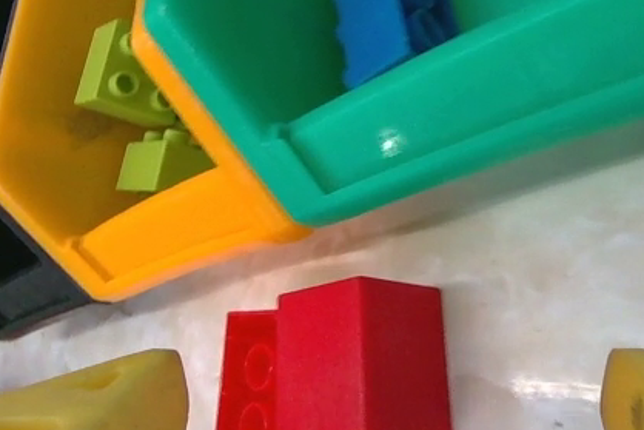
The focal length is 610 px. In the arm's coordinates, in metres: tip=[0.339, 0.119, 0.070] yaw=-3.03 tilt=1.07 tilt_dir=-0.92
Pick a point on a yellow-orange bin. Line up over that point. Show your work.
Yellow-orange bin: at (50, 153)
Spot straight below the gripper: (577, 386)
Error right in the image ≈ -0.170 m
Error up in the image ≈ 0.084 m
Image right, in the arm's axes = (cos(yaw), sin(yaw)) = (cos(-3.03), sin(-3.03)) = (-0.994, -0.111)
Image up, in the arm's axes = (-sin(yaw), cos(yaw)) = (0.111, -0.994)
Move = error right × image right + error up × image up = -0.170 × (-0.994, -0.111) + 0.084 × (0.111, -0.994) = (0.178, -0.065) m
New position = tip + move = (0.339, 0.119) + (0.178, -0.065) = (0.517, 0.054) m
Length of the move = √(0.178² + (-0.065)²) = 0.189 m
Lined up before the move (within 0.02 m)? 0.189 ≥ 0.02, so no
